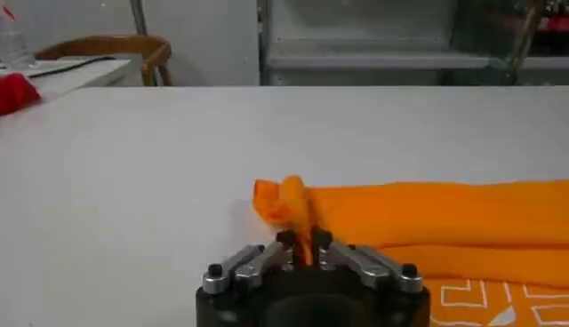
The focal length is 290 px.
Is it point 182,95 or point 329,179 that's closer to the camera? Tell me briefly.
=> point 329,179
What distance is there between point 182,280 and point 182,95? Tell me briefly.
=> About 410 millimetres.
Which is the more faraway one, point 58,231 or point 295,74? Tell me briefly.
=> It's point 295,74.
